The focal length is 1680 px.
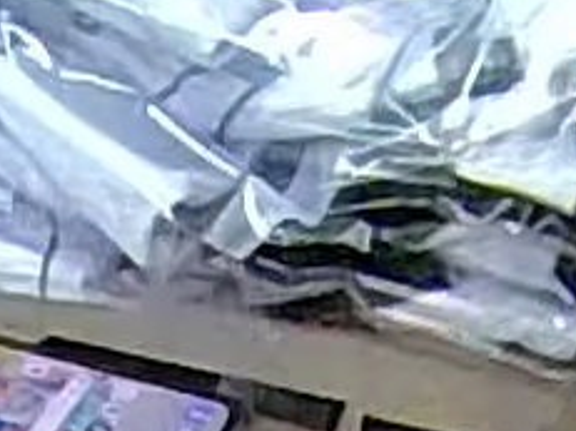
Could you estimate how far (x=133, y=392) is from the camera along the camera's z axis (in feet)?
2.110

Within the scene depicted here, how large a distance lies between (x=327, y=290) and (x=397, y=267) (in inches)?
1.11

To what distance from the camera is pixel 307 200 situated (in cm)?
56.4

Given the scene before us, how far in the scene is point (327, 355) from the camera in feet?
2.002

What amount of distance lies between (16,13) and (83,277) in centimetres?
10.0

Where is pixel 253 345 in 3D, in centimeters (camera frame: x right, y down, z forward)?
(-1.3, 4.8, 61.9)

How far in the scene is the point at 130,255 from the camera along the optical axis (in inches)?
23.58

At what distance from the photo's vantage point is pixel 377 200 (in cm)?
56.6

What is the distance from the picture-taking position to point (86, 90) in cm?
60.1

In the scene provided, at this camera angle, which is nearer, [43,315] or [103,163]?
[103,163]

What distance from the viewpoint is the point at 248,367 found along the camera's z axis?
629mm

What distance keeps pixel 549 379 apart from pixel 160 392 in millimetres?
157

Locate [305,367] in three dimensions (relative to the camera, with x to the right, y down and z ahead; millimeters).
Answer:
(6, 56, 620)

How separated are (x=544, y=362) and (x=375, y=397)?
7.8cm

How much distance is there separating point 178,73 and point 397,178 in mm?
89

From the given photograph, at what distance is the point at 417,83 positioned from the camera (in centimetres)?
57.1

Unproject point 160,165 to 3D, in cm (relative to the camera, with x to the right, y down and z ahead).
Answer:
(-4.3, -1.7, 57.5)

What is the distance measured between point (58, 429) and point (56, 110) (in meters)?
0.121

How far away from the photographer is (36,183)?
2.004 feet
